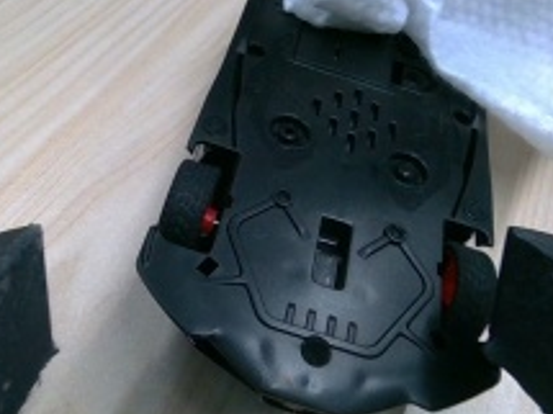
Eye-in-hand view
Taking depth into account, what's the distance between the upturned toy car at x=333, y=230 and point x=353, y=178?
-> 0.4 in
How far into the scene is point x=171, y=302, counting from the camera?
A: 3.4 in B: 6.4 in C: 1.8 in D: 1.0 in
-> A: 3.4 in
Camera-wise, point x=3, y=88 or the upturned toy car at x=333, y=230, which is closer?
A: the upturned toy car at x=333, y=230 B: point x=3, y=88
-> A: the upturned toy car at x=333, y=230
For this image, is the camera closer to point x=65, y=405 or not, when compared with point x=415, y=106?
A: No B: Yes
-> B: Yes
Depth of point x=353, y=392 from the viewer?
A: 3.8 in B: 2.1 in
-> A: 3.8 in
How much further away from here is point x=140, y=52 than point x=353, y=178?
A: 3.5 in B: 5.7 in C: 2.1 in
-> A: 3.5 in
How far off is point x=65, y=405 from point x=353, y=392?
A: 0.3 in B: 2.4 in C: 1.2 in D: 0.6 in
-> B: 2.4 in
